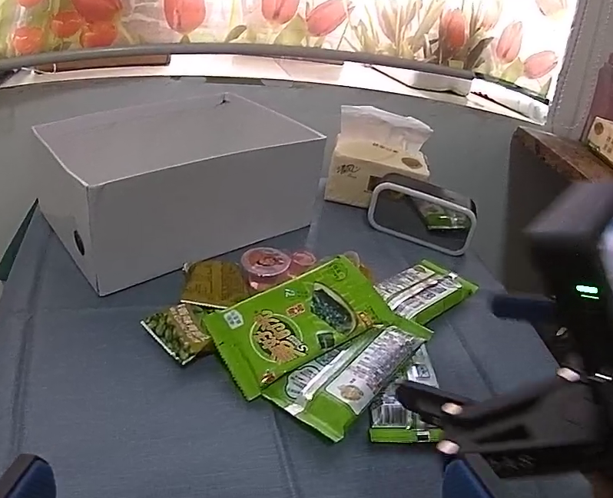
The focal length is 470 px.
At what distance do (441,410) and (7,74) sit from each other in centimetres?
78.6

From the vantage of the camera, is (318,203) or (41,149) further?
(318,203)

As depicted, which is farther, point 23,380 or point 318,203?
point 318,203

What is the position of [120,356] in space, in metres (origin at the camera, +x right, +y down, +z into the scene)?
(-0.159, 0.090, 0.373)

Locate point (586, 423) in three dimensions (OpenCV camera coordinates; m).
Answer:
(0.124, 0.070, 0.169)

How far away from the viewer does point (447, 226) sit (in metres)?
0.59

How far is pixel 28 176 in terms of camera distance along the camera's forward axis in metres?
0.71

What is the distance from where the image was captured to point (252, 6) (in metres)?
0.65

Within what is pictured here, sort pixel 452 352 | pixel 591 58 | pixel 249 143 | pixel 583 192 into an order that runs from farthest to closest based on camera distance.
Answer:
pixel 591 58 → pixel 249 143 → pixel 452 352 → pixel 583 192

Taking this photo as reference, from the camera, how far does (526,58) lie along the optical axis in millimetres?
840

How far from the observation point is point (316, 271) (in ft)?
1.38

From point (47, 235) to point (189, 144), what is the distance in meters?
0.24

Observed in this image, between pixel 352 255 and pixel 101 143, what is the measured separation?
0.34 meters

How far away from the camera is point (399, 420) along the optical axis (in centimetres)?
35.4

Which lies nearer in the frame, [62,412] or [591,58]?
[62,412]

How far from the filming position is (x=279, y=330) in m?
0.39

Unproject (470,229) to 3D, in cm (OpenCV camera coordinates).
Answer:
(21.0, -3.0, 58.1)

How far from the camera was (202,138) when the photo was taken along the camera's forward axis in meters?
0.66

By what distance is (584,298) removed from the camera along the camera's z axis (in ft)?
0.53

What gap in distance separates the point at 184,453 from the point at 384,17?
721 mm

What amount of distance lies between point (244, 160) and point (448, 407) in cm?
33.7

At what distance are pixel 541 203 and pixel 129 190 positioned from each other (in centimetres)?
94.1

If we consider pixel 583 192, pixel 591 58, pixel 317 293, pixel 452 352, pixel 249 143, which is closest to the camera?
pixel 583 192
